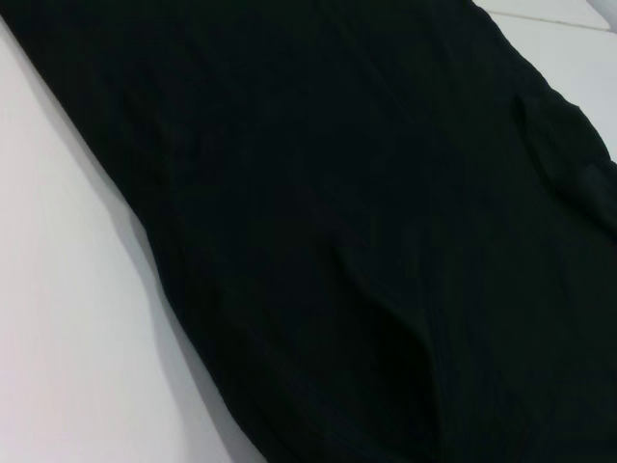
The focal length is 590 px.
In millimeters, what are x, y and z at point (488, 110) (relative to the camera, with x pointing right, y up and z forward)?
(151, 101, 480)

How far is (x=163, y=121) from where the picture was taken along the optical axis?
29.6cm

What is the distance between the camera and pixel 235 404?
234 millimetres

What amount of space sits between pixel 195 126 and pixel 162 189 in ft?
0.17

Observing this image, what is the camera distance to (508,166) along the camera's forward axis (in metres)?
0.44

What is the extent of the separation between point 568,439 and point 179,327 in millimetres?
200

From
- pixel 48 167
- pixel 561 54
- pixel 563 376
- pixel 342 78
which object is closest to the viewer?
pixel 48 167

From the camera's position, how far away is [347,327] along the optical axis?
0.27 meters

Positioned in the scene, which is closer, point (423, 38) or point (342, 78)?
point (342, 78)

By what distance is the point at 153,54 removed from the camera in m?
0.33

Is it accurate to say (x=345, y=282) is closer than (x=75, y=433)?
No

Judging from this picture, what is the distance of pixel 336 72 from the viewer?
1.347 feet

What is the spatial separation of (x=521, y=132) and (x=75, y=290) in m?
0.38

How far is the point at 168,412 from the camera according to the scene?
0.715 feet

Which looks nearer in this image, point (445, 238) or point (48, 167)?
point (48, 167)

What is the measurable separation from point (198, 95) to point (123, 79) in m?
0.04

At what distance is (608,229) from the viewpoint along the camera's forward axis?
44.8cm

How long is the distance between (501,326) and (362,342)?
98 millimetres

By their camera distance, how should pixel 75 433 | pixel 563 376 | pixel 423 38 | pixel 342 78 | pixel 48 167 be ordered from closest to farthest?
1. pixel 75 433
2. pixel 48 167
3. pixel 563 376
4. pixel 342 78
5. pixel 423 38

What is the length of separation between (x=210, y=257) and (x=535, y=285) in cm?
21.4

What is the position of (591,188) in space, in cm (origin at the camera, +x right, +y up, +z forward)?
(22.7, 3.6, 46.5)

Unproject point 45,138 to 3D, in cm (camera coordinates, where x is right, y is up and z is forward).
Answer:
(-11.3, 4.3, 26.1)

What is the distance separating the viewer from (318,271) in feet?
0.94
